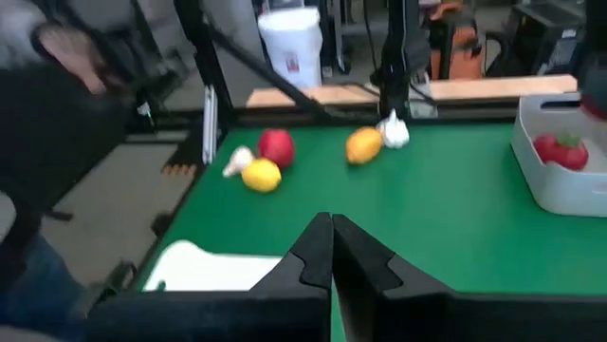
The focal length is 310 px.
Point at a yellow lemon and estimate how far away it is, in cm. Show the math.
Pixel: (260, 174)
Edge pixels: (250, 164), (274, 188)
Size in the image = √((274 − 250)² + (188 − 164)²) = 34 px
True size ≈ 5.7 cm
Depth = focal length × true size / size in the image = 310 × 5.7 / 34 = 52.0 cm
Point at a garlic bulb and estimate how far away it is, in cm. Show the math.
Pixel: (241, 160)
Edge pixels: (223, 175), (249, 149)
Size in the image = √((249 − 223)² + (175 − 149)²) = 37 px
True size ≈ 7.0 cm
Depth = focal length × true size / size in the image = 310 × 7.0 / 37 = 58.6 cm
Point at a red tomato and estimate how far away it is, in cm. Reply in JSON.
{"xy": [561, 150], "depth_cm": 42.1}
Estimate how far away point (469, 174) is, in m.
0.496
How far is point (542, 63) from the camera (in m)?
1.746
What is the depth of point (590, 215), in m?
0.401
